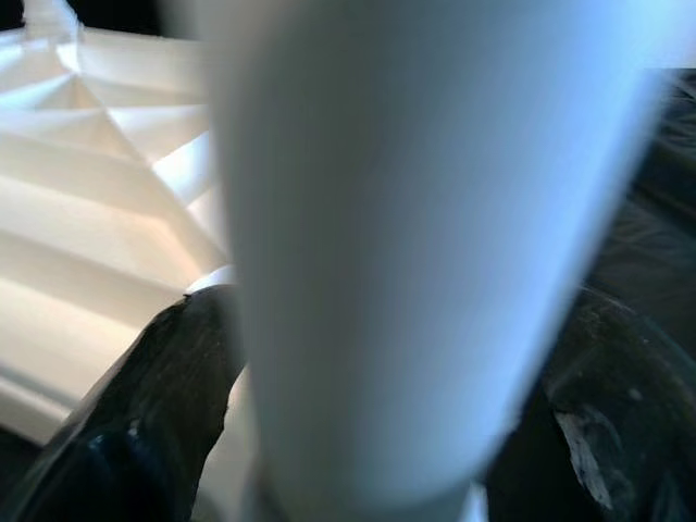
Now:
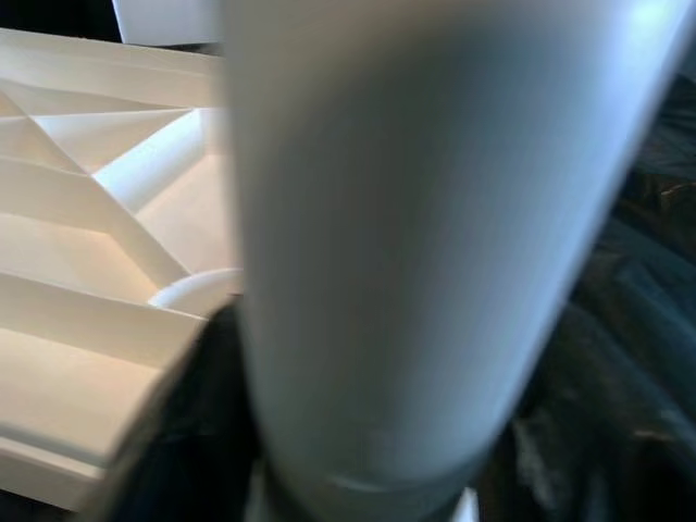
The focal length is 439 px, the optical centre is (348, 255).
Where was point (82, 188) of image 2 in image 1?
[143, 177]
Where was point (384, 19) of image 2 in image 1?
out of view
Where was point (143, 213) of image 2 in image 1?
[195, 204]
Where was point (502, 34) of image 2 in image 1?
out of view
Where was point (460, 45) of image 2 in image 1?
out of view
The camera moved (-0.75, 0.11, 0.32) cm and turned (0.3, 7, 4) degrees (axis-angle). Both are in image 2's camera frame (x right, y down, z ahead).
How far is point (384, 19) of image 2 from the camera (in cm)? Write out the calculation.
In image 1: out of view, so can't triangulate
Depth by eye ≈ 4.8 cm
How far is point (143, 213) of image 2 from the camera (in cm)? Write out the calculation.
In image 1: (195, 204)
Lens distortion: small
Corrected for the turn = (195, 204) rotated by (-0.3, -7, -4) degrees = (129, 217)
Disparity in x = 129 − 143 = -14 px
Pixels from centre = 129 − 348 = -219 px
Depth = (focal length × move right − pixels from centre × move ahead) ÷ disparity = (439 × (-0.75) − (-219) × 0.32) ÷ (-14) = (-329.25 − (-70.08)) ÷ (-14) = -259.17 ÷ (-14) = 18.5 cm
